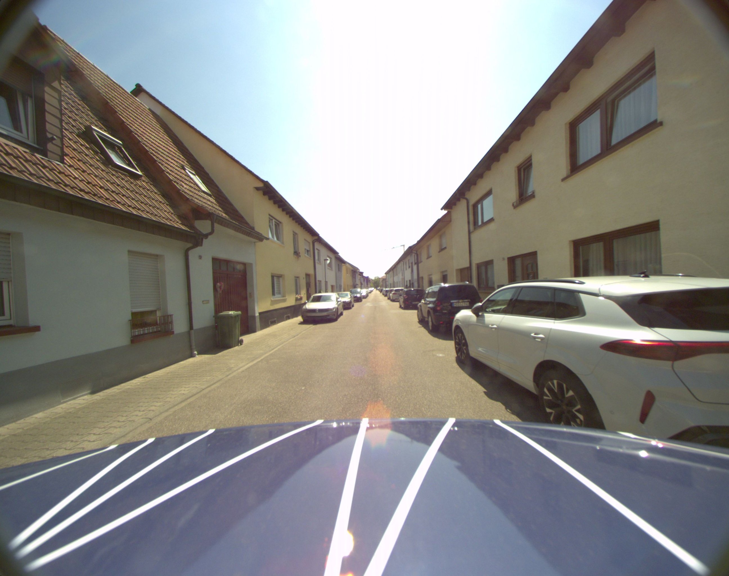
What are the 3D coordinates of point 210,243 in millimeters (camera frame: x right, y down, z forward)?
(-4745, -1435, 7824)

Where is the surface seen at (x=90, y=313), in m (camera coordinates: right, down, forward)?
(-4.77, 0.38, 4.43)

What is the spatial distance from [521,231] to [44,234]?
10888 mm

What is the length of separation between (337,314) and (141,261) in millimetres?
8874

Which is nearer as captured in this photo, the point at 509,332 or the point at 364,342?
the point at 509,332

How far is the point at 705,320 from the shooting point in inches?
73.4

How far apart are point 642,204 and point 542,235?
2.73 meters

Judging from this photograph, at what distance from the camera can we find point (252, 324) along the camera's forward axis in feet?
34.0

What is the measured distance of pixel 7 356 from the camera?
3415mm

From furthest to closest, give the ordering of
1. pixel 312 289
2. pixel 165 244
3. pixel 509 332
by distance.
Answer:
1. pixel 312 289
2. pixel 165 244
3. pixel 509 332

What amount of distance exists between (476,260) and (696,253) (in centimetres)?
845

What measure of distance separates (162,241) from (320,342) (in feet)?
16.4

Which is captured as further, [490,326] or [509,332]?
[490,326]

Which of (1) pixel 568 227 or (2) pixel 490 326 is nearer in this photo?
(2) pixel 490 326

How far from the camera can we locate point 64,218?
3.90m

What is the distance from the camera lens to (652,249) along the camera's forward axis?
4.89 metres

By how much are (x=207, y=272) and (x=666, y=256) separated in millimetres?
10244

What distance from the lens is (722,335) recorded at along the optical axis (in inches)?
69.5

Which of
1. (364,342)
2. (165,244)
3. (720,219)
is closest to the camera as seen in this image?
(720,219)

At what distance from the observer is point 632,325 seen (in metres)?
2.00

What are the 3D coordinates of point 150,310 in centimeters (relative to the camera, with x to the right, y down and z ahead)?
(-487, 45, 578)

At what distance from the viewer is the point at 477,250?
11856 mm

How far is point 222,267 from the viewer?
888 centimetres
